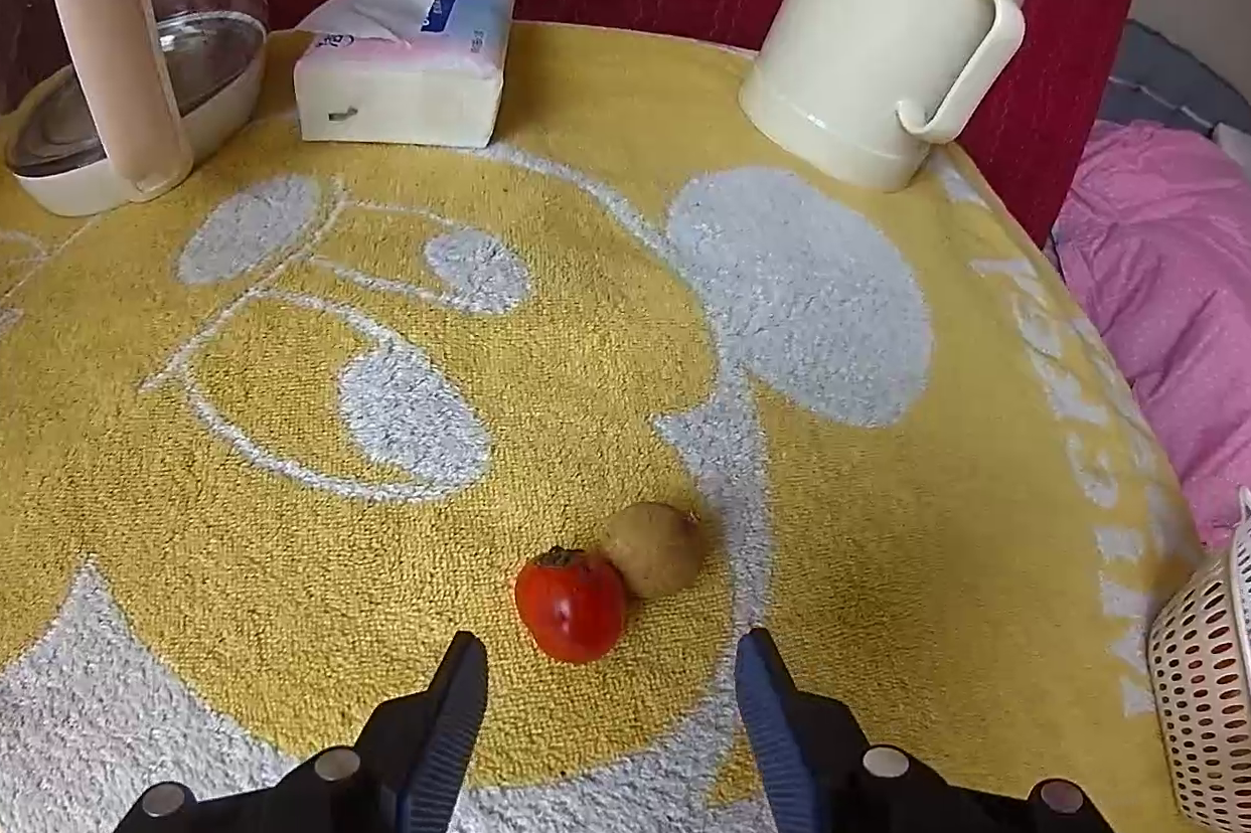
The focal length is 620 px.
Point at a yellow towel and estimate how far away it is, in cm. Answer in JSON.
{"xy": [113, 467], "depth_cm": 15.0}
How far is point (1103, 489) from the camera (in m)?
0.255
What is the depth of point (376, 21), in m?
0.204
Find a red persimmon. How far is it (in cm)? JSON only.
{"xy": [571, 605], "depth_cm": 14.8}
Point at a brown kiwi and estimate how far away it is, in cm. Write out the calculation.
Location: (653, 549)
Edge pixels: (627, 507), (691, 586)
Span in pixels = √((691 − 627)² + (586 − 507)²) = 102 px
Actual span ≈ 2.8 cm
Distance = focal length × actual span ÷ span in pixels = 620 × 2.8 ÷ 102 = 17.0 cm
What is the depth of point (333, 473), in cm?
17.1
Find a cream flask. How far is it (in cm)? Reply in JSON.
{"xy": [900, 14], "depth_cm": 22.1}
